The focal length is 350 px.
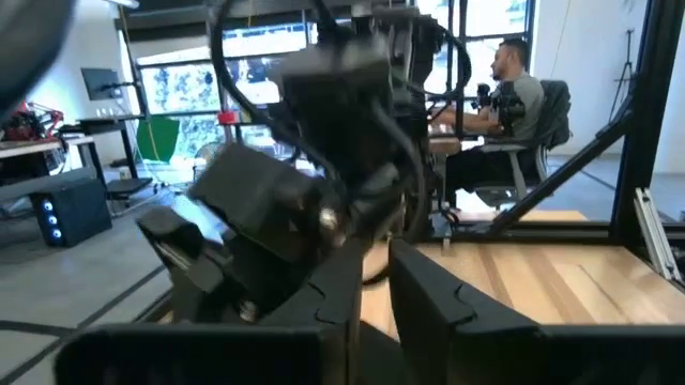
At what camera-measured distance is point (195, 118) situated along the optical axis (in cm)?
425.8

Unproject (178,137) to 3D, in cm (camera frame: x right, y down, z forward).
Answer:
(-209.2, -73.5, 433.3)

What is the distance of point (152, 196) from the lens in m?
3.962

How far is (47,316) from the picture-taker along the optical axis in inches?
78.71

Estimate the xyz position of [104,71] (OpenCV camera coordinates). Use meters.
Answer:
(-2.578, -1.339, 3.678)

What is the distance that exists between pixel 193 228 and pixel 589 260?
629 millimetres

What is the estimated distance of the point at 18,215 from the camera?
3.252 metres

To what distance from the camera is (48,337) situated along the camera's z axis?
71.30 inches

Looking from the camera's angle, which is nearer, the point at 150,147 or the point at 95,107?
the point at 95,107

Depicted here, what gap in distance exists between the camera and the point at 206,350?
1.40 inches

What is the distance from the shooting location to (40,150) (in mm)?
3116

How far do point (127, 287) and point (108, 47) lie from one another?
127.73 inches

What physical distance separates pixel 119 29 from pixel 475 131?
4412 mm

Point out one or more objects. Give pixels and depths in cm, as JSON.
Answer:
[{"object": "seated person", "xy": [526, 92], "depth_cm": 195.4}]

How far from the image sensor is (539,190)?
615mm

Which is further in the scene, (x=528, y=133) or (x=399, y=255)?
(x=528, y=133)

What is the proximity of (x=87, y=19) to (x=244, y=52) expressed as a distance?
5.582ft

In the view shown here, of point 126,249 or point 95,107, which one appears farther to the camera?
point 95,107
